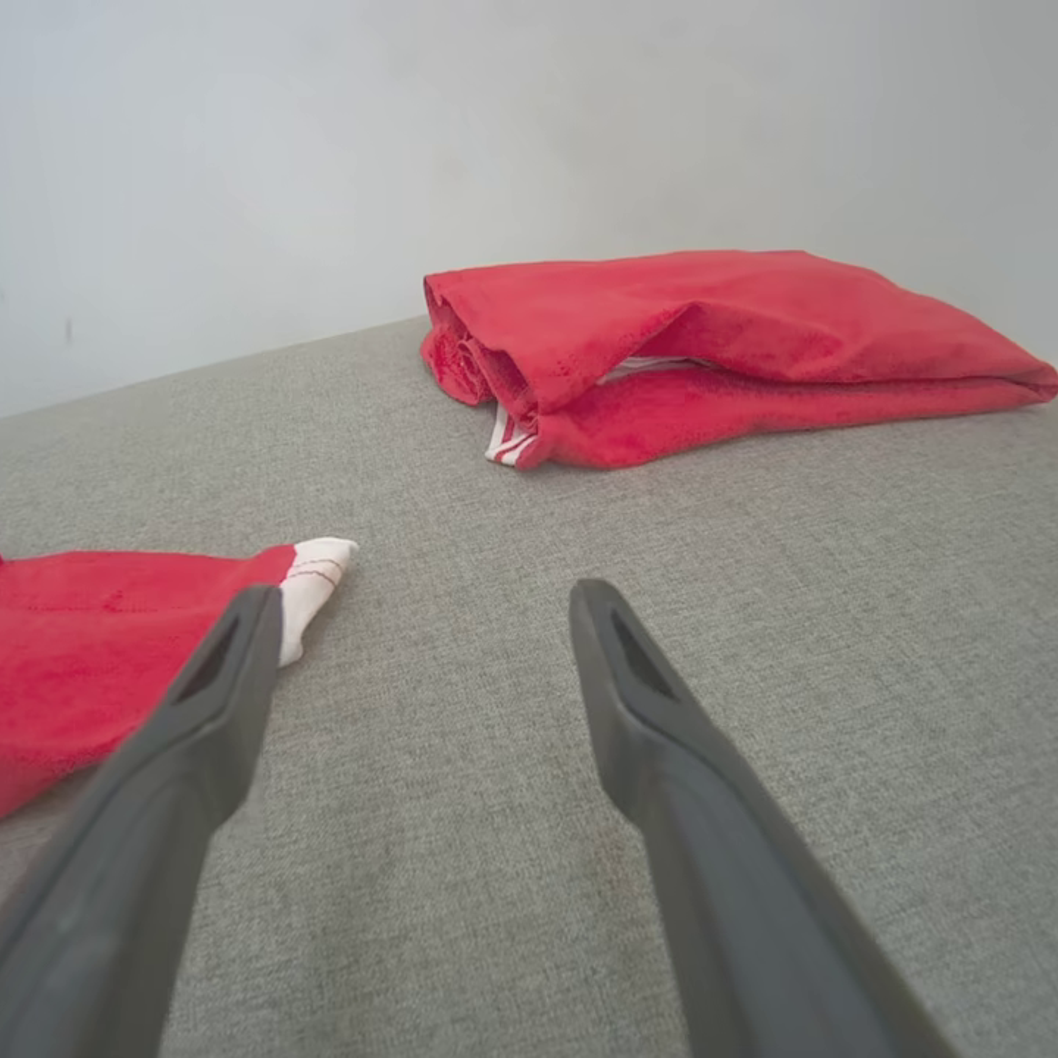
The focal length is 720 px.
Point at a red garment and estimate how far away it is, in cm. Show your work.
Location: (642, 357)
Endpoints: (435, 374), (1001, 335)
Size in pixels = √((1001 - 435)² + (374 - 335)²) = 567 px
Actual size ≈ 22.8 cm
Distance from the camera = focal length × actual size / size in pixels = 720 × 22.8 / 567 = 29.0 cm
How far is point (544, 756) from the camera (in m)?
0.174
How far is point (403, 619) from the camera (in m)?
0.213
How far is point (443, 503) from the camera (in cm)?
25.5
